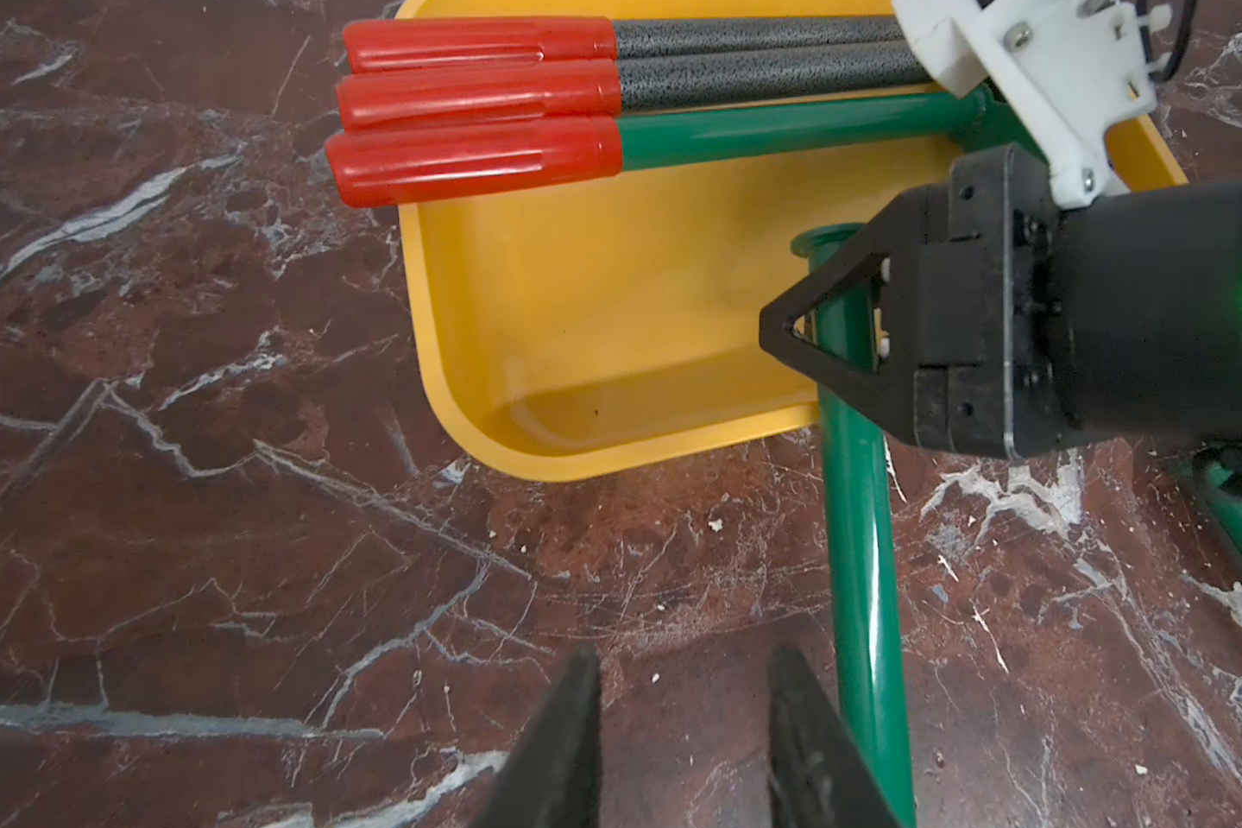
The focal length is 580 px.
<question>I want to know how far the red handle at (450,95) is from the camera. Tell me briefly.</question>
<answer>The camera sees the red handle at (450,95) at a depth of 23.1 cm.</answer>
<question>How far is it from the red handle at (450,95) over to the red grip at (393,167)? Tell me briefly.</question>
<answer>distance from the red handle at (450,95) to the red grip at (393,167) is roughly 3.8 cm</answer>
